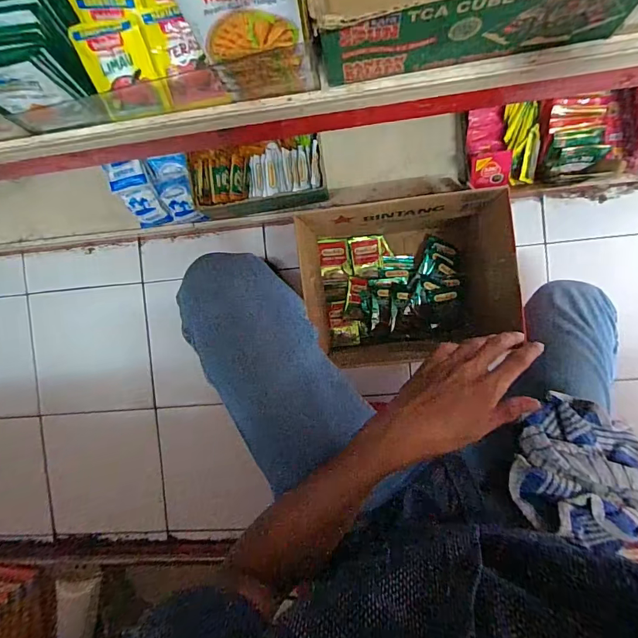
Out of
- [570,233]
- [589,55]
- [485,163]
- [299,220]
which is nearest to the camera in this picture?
[589,55]

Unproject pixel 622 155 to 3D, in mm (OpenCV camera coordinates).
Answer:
(546, -294, 705)

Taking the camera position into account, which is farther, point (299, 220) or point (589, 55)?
point (299, 220)

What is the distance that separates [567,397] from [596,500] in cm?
11.9

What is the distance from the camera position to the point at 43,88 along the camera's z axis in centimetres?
34.4

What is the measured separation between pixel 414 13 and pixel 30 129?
38.8 centimetres

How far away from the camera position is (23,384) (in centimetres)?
128.8

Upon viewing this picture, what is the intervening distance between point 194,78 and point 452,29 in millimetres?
235

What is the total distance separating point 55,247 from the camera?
0.93 metres

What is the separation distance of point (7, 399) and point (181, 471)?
68.6cm

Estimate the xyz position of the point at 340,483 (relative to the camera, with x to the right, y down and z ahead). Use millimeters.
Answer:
(23, 175, 417)

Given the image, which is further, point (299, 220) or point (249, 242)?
point (249, 242)

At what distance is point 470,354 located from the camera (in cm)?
37.9

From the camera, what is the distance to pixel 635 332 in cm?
84.6

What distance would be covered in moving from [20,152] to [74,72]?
0.12 metres

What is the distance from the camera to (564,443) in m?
0.45

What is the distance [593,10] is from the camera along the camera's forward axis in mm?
307

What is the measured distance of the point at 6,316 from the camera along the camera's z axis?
4.002 feet

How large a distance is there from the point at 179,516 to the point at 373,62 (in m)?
1.05

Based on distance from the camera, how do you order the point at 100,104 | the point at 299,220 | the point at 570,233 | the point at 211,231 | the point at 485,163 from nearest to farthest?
the point at 100,104 < the point at 299,220 < the point at 485,163 < the point at 570,233 < the point at 211,231

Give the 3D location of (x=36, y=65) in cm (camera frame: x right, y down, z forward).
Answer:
(-23.1, -20.7, 32.0)

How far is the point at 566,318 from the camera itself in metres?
0.57

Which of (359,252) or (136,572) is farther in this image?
(136,572)
